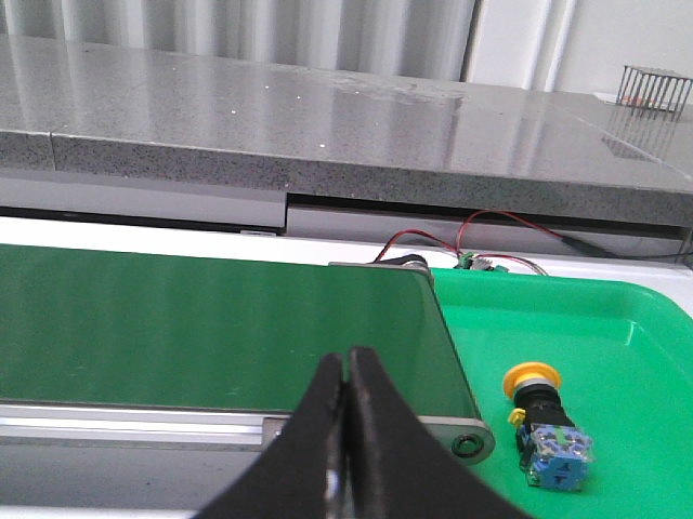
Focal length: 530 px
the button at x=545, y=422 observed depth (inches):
13
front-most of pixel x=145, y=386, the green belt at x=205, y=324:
pixel x=145, y=386
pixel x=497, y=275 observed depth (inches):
19
